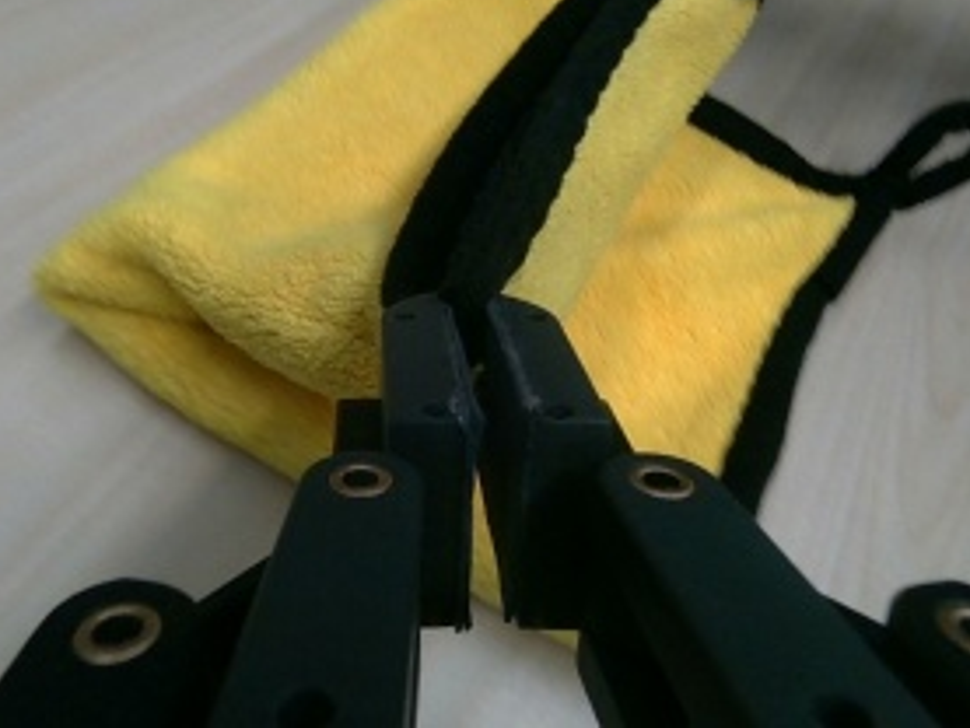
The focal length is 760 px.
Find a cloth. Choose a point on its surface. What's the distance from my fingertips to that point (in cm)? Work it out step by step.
Where the fingertips would meet: pixel (460, 358), depth ≈ 11.4 cm
Cloth: pixel (502, 141), depth ≈ 16.8 cm
Ahead = object depth − fingertip depth = 16.8 − 11.4 = 5.4 cm
Right of the fingertips ≈ 1.4 cm
Down from the fingertips ≈ -4.4 cm
Distance = √(ahead² + right² + down²) = √(5.4² + 1.4² + (-4.4)²) = 7.1 cm
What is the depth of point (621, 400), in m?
0.19
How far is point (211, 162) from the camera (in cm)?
18.8
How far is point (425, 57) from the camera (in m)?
0.22
